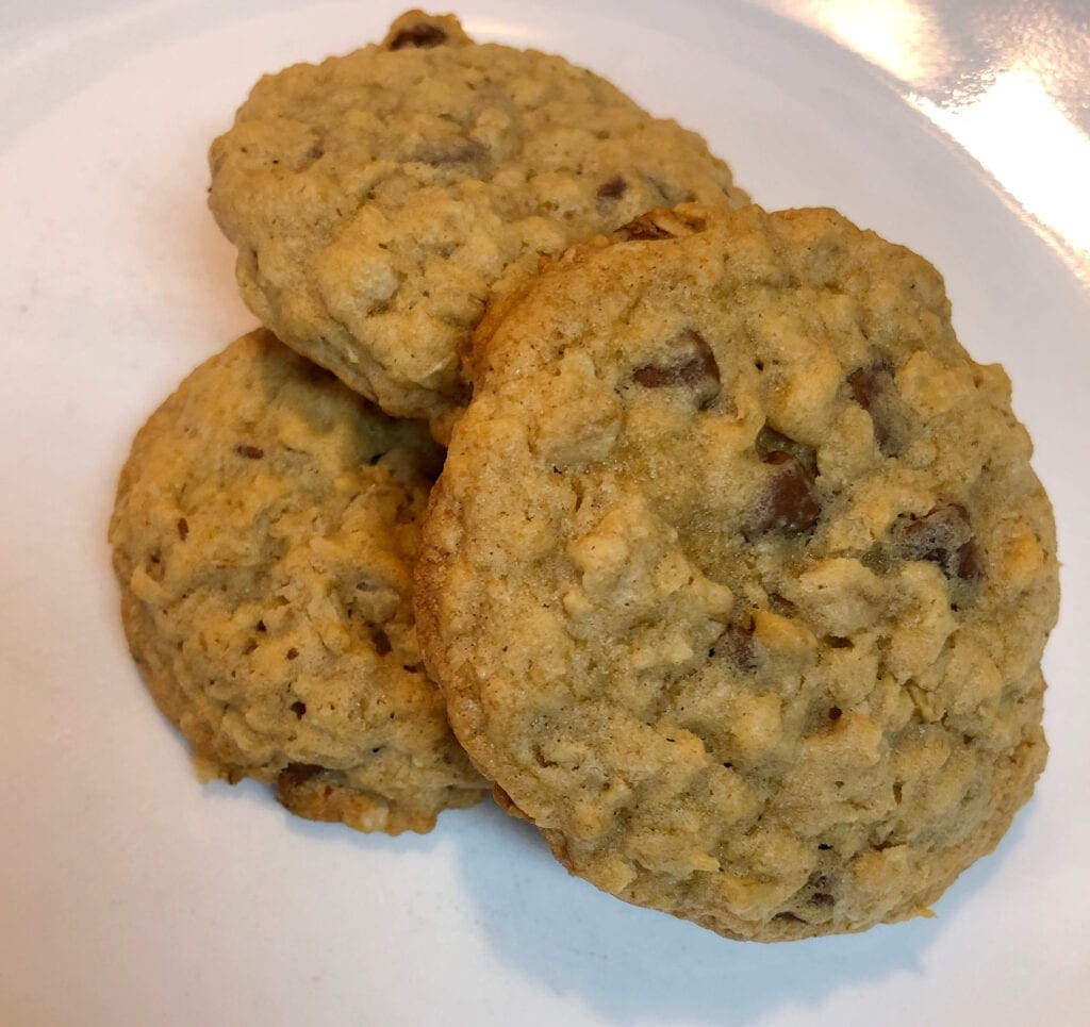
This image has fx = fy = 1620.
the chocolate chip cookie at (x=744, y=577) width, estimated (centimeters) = 7.6
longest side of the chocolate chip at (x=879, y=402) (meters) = 0.010
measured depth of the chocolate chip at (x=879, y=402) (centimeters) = 17.4
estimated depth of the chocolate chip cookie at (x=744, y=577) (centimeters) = 16.5
